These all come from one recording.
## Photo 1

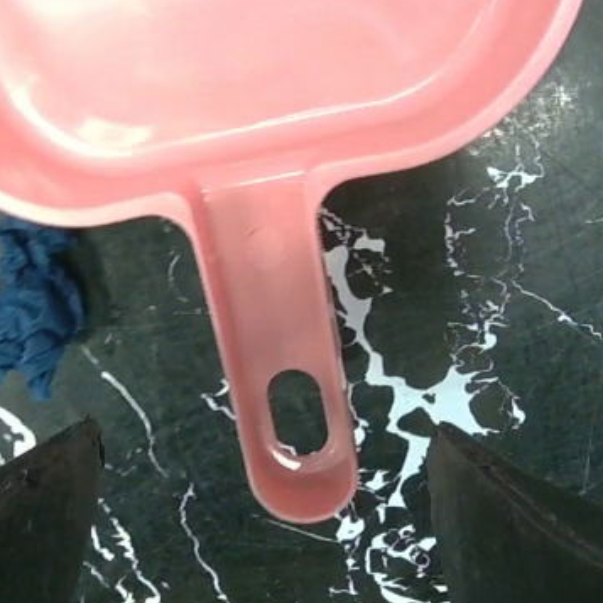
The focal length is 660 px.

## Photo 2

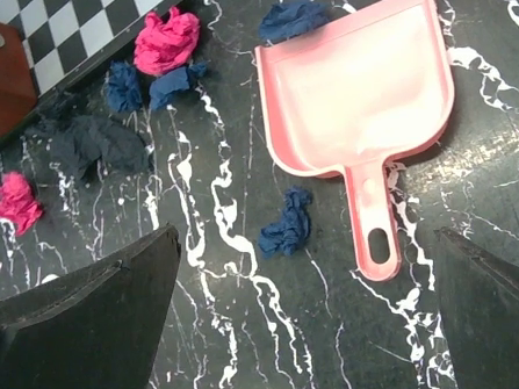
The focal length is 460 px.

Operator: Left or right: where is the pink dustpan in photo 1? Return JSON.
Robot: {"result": "left"}
